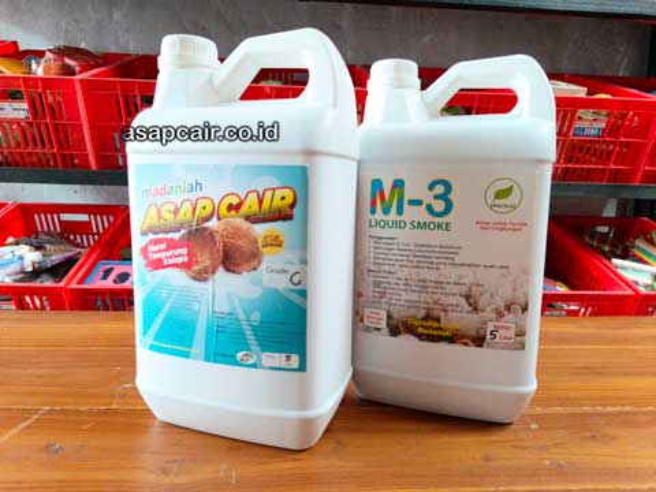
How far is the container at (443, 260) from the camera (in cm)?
43.3
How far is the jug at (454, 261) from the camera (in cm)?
43.3
